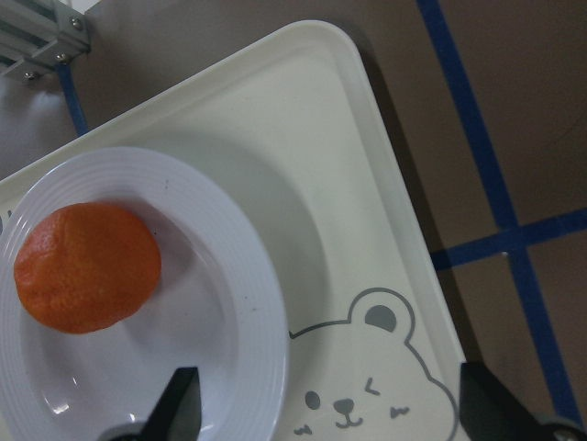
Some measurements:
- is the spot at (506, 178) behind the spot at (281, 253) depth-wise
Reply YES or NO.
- NO
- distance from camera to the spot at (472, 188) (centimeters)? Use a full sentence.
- The spot at (472, 188) is at a depth of 21.8 cm.
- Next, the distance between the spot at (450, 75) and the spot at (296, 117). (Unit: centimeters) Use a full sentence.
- The 3D distance between the spot at (450, 75) and the spot at (296, 117) comes to 8.6 cm.
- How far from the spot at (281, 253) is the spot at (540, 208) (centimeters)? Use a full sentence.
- From the spot at (540, 208) to the spot at (281, 253) it is 13.8 cm.
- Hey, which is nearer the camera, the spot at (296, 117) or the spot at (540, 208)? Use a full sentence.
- Of the two, the spot at (296, 117) and the spot at (540, 208), the one nearest the camera is the spot at (540, 208).
